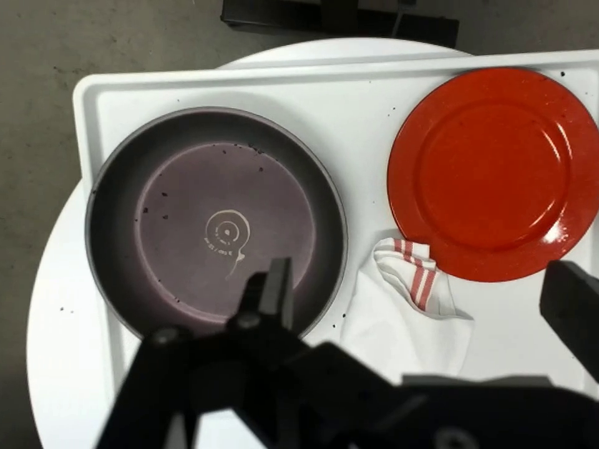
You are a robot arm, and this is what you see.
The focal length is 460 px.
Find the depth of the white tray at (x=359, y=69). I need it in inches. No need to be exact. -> 21 in.
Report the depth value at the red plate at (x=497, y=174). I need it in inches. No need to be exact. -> 22 in.
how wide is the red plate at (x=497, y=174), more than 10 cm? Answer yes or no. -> Yes.
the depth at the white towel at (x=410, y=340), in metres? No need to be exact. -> 0.61 m.
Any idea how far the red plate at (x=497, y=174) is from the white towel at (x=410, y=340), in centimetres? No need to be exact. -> 24 cm.
